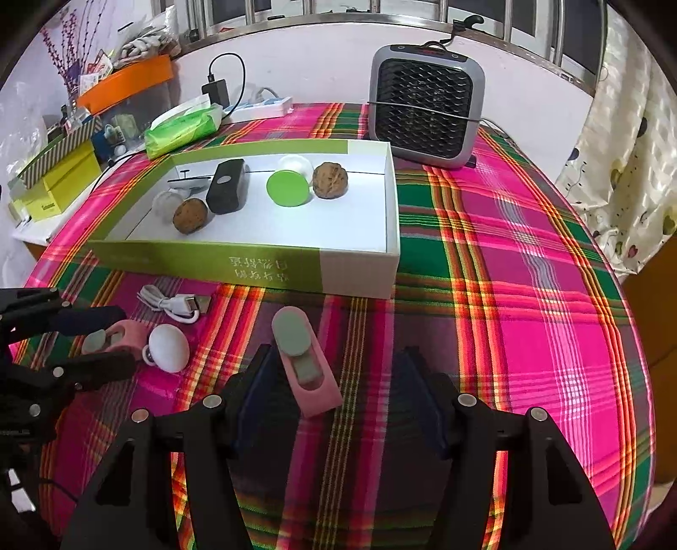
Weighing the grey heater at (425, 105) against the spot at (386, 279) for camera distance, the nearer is the spot at (386, 279).
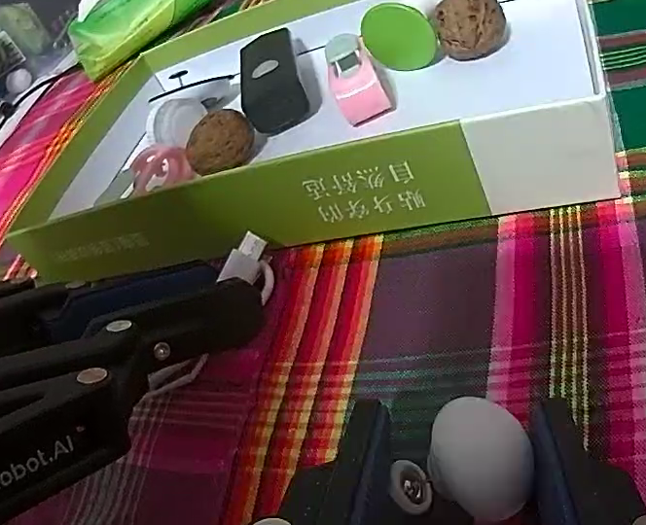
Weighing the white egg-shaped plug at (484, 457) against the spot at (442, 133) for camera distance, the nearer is the white egg-shaped plug at (484, 457).
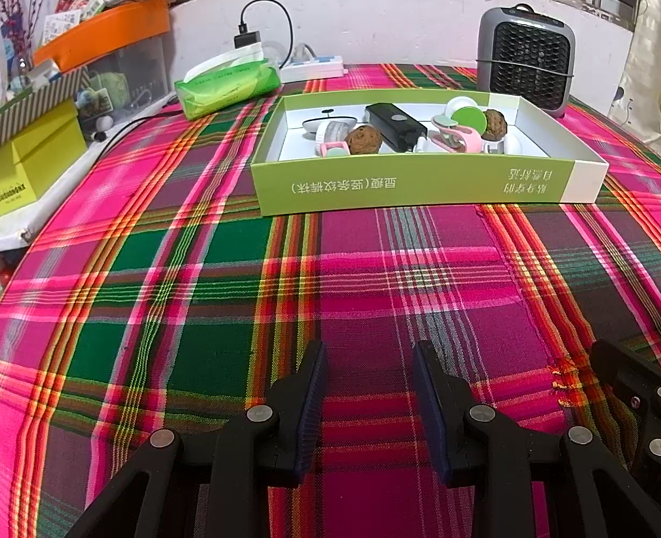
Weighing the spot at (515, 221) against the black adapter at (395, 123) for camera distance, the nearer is the spot at (515, 221).
